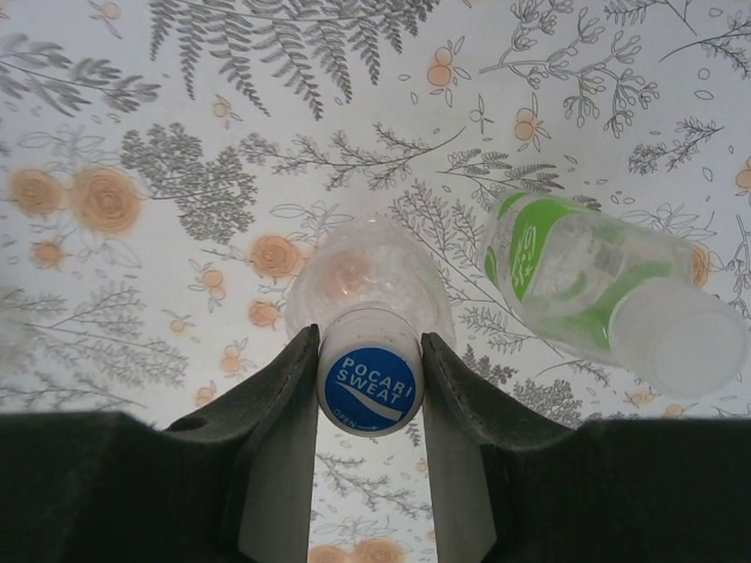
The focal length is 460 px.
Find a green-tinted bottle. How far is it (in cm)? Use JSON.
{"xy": [563, 276], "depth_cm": 17.9}
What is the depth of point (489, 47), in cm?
25.2
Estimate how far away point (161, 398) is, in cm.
32.0
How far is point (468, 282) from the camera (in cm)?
29.4
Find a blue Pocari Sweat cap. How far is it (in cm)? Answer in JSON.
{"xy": [369, 381], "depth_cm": 12.8}
